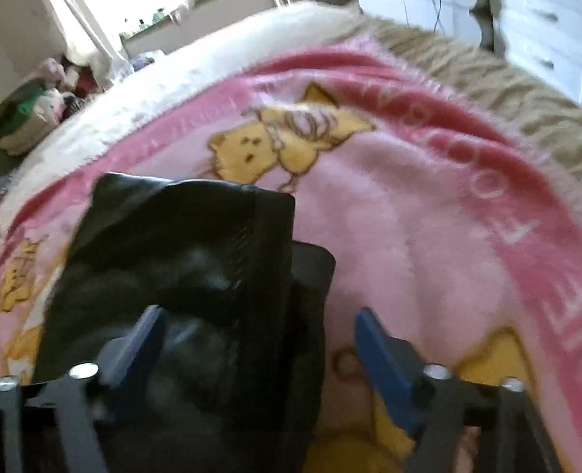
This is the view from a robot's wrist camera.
Query: does the pink blanket at column 432, row 227 sit further than 280 millimeters away from the lens
Write 1 for yes and 0 for no.
Result: 0
Query: Out of the point at column 178, row 137 and the point at column 318, row 113, which one is the farther away? Use a full sentence.
Result: Measured from the camera, the farther of the point at column 178, row 137 and the point at column 318, row 113 is the point at column 178, row 137.
Query: Roughly how far is the point at column 147, row 168 from the pink blanket at column 432, row 227 in the actual scene? (in millimetres) Use a full sentence.
Result: The direct distance between the point at column 147, row 168 and the pink blanket at column 432, row 227 works out to 424 millimeters.
Query: How much more depth does the point at column 194, row 9 have than the point at column 334, row 410? (in millimetres) Use a full sentence.
Result: From the viewpoint, the point at column 194, row 9 is farther than the point at column 334, row 410 by approximately 1727 millimeters.
